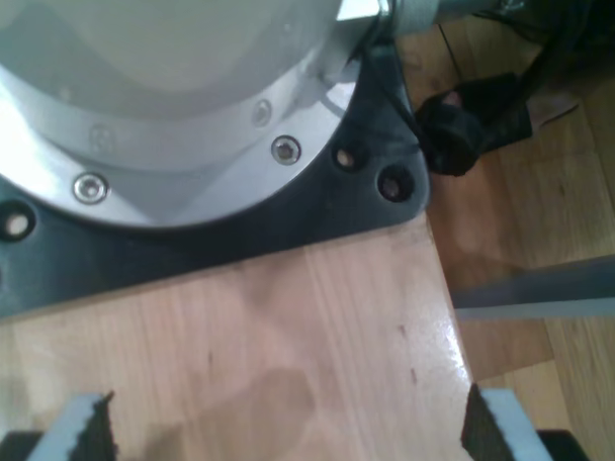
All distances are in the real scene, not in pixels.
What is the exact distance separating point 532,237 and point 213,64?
1.04 m

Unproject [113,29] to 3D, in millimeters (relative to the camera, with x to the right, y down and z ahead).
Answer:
(-22, -23, 71)

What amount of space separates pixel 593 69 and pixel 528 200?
0.28 meters

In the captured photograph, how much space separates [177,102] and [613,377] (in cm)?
111.8

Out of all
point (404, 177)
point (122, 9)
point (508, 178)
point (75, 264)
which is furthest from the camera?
point (508, 178)

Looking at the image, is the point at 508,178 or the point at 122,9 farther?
the point at 508,178

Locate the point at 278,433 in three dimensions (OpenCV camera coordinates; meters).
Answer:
(-0.009, 0.060, 0.183)

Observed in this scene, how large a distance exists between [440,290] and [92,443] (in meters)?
0.12

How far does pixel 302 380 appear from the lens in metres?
0.19

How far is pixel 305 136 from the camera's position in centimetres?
16.5

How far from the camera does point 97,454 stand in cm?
11.8

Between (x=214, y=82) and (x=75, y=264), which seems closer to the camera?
(x=214, y=82)

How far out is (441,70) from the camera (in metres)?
1.08

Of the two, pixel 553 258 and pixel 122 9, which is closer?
pixel 122 9

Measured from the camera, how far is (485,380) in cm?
100.1

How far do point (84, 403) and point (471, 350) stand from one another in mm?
948

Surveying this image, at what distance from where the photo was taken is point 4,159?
0.16 m

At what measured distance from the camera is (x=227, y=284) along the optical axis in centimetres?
18.5

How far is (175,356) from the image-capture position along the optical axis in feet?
0.59

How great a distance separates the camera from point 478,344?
100.6 centimetres

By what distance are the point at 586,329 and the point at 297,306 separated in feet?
3.23

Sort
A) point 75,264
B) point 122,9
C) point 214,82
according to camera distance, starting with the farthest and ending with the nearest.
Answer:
point 75,264, point 214,82, point 122,9

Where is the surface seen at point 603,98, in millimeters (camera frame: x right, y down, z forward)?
(525, -234, 1110)
